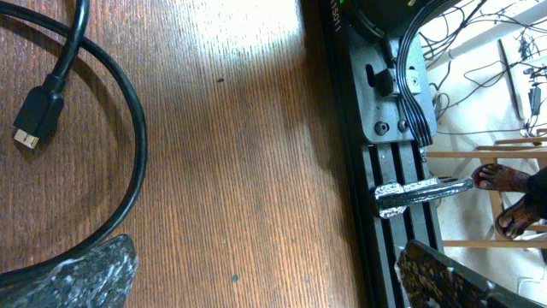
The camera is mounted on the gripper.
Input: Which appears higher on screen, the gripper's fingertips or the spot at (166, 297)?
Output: The gripper's fingertips are higher in the image.
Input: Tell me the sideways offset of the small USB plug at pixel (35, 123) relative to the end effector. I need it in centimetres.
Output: Best guess: 10.9 centimetres left.
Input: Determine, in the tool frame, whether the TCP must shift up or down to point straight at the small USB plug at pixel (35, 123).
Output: You'd move up.
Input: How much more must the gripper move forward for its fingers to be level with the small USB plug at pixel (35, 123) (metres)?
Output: Approximately 0.049 metres.
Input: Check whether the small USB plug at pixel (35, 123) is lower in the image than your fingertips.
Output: No.
